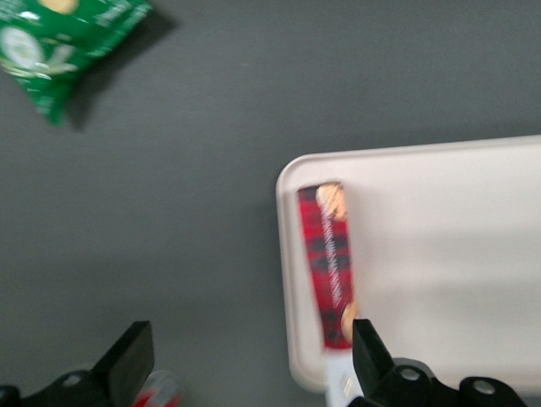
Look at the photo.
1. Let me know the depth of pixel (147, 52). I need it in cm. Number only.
36.7
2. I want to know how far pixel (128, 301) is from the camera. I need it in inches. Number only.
15.9
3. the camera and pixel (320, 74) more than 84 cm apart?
No
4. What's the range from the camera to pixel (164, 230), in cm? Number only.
38.8
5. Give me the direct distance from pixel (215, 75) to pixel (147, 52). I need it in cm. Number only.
7.8
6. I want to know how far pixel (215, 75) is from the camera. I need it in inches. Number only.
14.2
